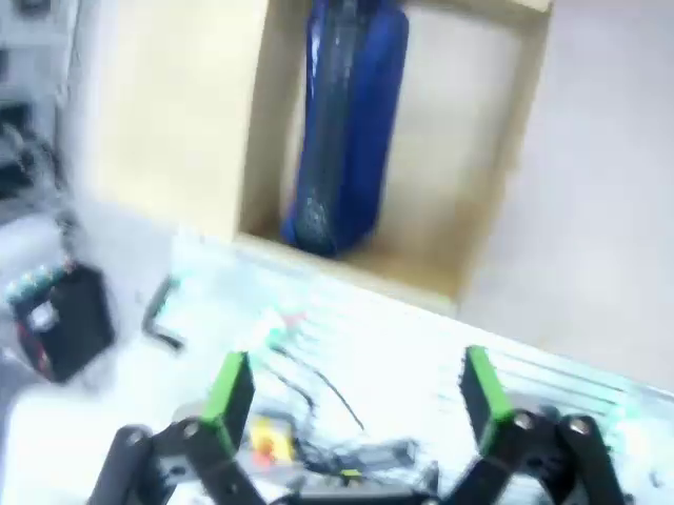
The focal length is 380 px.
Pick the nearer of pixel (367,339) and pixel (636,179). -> pixel (636,179)
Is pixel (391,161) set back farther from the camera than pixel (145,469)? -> Yep
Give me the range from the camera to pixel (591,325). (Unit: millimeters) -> 336
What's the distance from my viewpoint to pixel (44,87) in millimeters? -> 1382
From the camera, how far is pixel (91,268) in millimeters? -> 1847
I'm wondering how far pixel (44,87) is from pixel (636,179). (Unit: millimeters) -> 2251
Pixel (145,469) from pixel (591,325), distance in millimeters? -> 408
